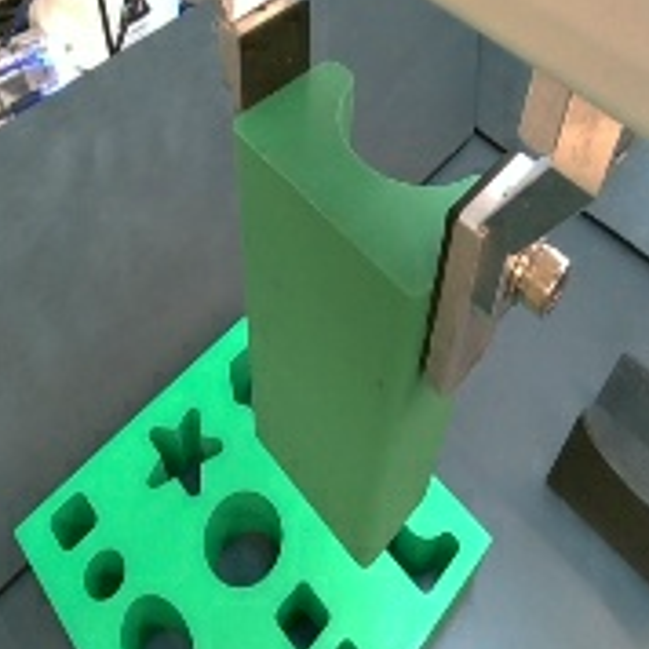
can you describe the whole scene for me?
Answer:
a metal gripper is holding a tall green block with a curved notch cut into one side. below it is a bright green board with holes of different shapes, including a star and some circles. the surroundings are dark grey, with a dark block off to the right and some bright clutter in the top left corner.
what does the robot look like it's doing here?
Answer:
it seems to be fitting a block into a matching hole in a board.
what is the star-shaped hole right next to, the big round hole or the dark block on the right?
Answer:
the big round hole
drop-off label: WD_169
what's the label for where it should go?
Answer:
the drop-off label is WD_169.
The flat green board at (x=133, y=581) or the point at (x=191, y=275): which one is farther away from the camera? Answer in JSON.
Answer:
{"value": "point at (x=191, y=275)"}
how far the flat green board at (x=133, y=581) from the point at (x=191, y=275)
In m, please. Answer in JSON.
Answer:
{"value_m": 0.196}
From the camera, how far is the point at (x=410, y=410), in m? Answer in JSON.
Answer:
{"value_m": 0.148}
